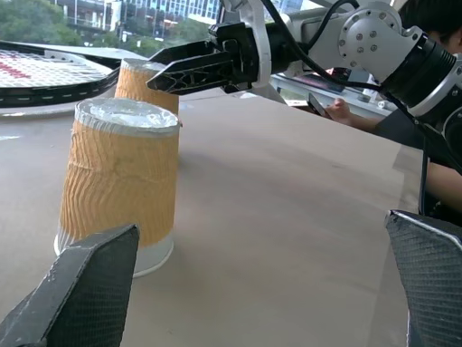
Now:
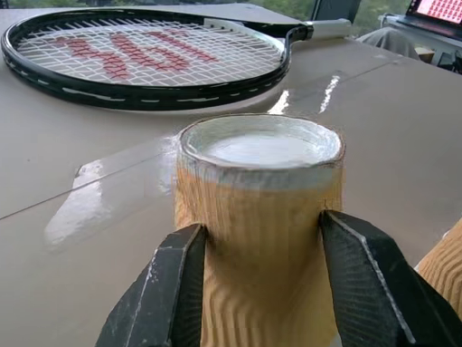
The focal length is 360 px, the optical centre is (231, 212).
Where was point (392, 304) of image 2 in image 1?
on the gripper
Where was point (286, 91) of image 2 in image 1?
hidden
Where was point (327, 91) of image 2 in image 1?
hidden
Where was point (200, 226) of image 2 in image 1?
on the gripper
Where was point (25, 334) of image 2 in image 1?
out of view
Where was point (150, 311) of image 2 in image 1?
on the gripper
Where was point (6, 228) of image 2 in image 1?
out of view
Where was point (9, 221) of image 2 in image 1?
out of view
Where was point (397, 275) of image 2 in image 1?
on the gripper
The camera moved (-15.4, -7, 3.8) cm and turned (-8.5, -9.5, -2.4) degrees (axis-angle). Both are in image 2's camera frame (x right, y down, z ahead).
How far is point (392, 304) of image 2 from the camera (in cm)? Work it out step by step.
Match in image 1: it moves with the camera, so can't triangulate
Estimated depth ~ 6.3 cm
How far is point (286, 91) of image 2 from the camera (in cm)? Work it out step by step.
Match in image 1: hidden, so can't triangulate
Estimated depth ~ 42.0 cm
